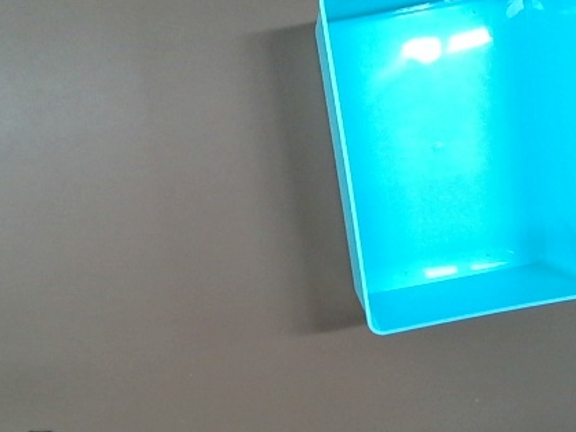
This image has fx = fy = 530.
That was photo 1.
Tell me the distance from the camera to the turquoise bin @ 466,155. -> 60.5cm
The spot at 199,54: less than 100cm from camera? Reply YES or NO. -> YES
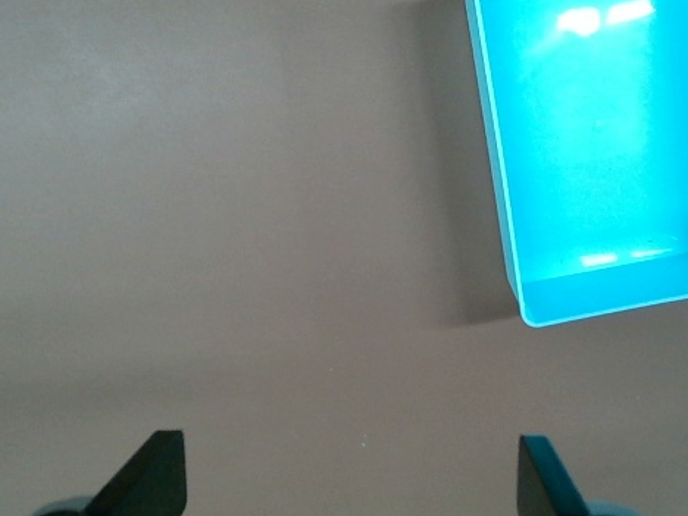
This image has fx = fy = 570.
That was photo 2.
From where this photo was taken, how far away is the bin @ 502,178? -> 50.4cm
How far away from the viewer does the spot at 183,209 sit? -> 60.5cm
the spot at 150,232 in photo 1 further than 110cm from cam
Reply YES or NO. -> NO
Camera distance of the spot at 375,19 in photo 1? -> 57.7cm
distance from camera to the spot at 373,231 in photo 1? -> 60.6cm
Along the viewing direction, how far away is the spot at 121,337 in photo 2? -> 64.2cm
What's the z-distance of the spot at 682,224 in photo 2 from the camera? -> 57.2cm
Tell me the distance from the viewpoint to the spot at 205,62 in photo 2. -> 57.0cm
